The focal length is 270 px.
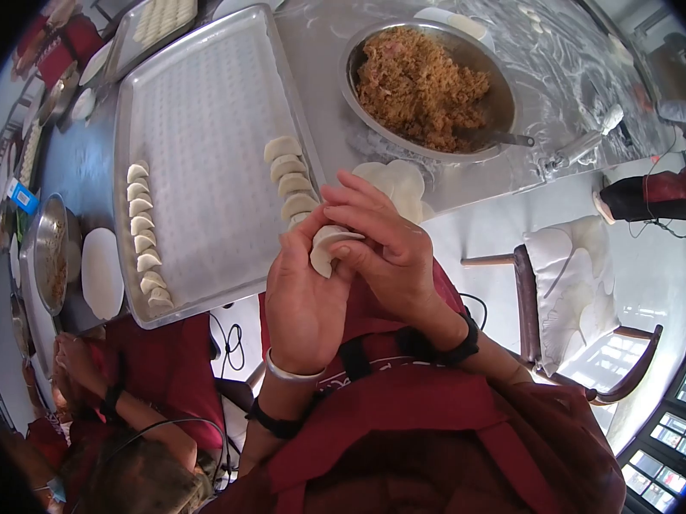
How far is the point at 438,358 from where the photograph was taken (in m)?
0.278

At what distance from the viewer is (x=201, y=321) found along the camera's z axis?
2.057 feet

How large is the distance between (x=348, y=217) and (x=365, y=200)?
2.5cm

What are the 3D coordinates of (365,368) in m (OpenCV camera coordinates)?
(0.026, 0.136, 0.302)

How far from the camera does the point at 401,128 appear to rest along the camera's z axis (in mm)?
379

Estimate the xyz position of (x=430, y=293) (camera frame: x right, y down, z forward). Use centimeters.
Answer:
(8.0, 3.4, 23.3)

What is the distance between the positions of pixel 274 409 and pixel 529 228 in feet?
4.170

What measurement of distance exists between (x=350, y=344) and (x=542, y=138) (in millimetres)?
527

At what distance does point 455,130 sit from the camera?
36.4 centimetres

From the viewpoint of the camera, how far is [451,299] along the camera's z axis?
1.479ft

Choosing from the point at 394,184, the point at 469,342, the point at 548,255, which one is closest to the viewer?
the point at 469,342

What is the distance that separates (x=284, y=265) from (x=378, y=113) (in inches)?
11.68

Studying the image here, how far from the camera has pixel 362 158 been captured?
15.17 inches

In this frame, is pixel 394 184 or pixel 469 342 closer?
pixel 469 342

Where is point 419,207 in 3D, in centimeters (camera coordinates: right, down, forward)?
(11.1, -7.2, 37.4)

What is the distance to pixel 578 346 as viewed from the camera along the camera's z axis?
0.469 meters

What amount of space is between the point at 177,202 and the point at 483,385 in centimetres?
51.6

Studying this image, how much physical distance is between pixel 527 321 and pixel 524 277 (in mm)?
120

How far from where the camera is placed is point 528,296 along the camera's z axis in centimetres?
55.4

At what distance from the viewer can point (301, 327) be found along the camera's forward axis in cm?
19.6

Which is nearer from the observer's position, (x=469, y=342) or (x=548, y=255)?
(x=469, y=342)

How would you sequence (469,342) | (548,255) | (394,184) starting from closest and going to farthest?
(469,342) → (394,184) → (548,255)
